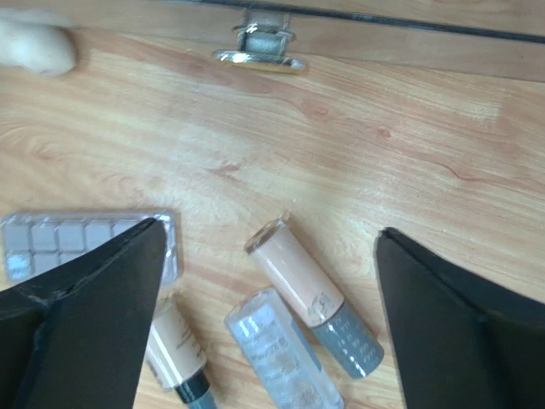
### Suppose the gridded palette and the tan tube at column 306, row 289 swapped positions. From the camera's view, which side of the tan tube would the gridded palette sit on, left or right?
Right.

### If the arm must grab whichever item is horizontally nearer the right edge of the image, which does it take, the tan tube or the gridded palette?
The tan tube.

